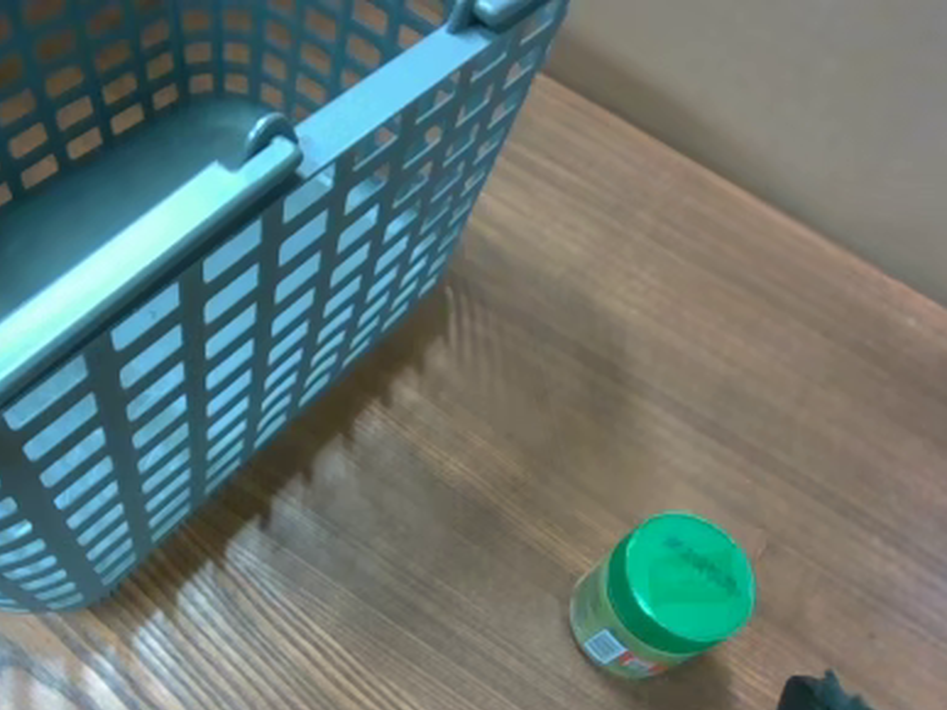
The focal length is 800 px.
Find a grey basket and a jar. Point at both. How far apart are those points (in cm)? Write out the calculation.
Grey basket: pixel (13, 241), depth ≈ 50.5 cm
Jar: pixel (664, 598), depth ≈ 37.4 cm
Offset in the image plane ≈ 42.0 cm
Depth offset = 50.5 − 37.4 = 13.1 cm
Straight-line distance = √(offset in the image plane² + depth offset²) = √(42.0² + 13.1²) = 44.0 cm
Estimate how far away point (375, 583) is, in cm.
44.9
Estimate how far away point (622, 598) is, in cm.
38.5
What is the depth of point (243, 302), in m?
0.279
